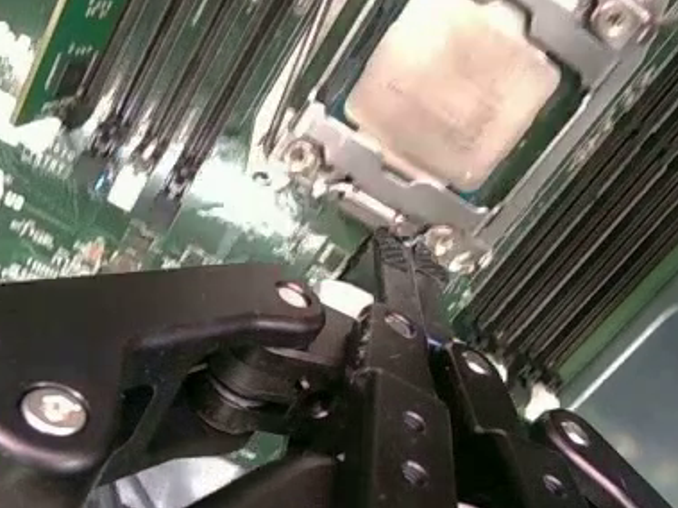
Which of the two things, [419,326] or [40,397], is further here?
[419,326]

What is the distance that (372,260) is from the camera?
15.7 centimetres

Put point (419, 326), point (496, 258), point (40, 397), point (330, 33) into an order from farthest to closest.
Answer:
point (496, 258) > point (330, 33) > point (419, 326) > point (40, 397)

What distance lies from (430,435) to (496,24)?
0.117 metres

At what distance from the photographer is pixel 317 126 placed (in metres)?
0.184

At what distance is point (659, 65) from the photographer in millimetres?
184

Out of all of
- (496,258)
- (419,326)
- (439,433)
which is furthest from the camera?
(496,258)

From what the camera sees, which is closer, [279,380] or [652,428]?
[279,380]

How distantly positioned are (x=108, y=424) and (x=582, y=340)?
178 millimetres

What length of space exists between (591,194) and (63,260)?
15.1 centimetres

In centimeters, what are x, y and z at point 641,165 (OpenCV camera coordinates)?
(8.2, -2.4, 19.4)

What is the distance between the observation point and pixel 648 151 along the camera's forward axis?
193 millimetres

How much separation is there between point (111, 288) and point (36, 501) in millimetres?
34

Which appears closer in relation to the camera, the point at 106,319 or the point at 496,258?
the point at 106,319

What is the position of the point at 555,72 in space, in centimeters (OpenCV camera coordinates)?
(5.3, -4.4, 17.8)

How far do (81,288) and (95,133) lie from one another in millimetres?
106

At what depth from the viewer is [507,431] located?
0.347ft

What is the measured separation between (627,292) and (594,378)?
0.030 metres

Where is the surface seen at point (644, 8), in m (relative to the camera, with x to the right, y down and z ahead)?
(0.075, -0.060, 0.178)

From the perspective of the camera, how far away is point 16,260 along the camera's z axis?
8.15 inches

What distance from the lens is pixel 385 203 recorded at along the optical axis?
0.638ft

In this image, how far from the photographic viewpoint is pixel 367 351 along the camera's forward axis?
110mm

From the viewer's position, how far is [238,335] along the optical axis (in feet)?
0.334
